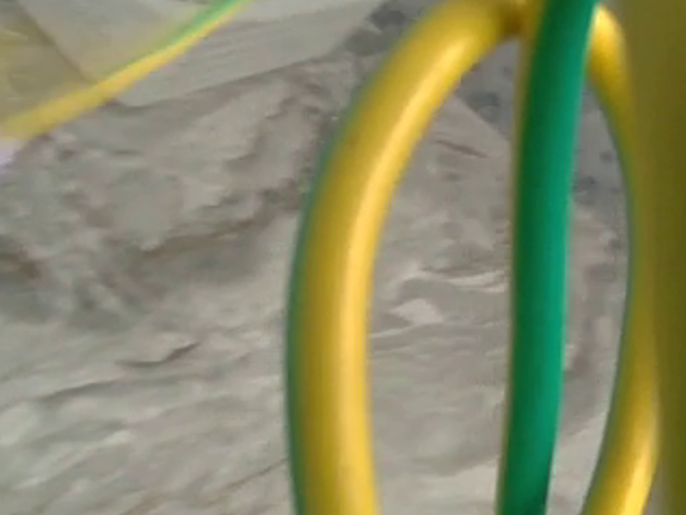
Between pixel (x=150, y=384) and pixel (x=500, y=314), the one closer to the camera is pixel (x=150, y=384).
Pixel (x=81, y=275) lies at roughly 43.6 cm from the camera.
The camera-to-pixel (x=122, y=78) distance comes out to 49.8 cm.
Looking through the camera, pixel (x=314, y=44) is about 59.4 cm away.
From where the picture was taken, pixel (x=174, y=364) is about 42.4 cm away.
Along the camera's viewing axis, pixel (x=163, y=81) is 50.5 cm out.
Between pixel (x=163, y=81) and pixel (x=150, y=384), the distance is 18.4 cm.
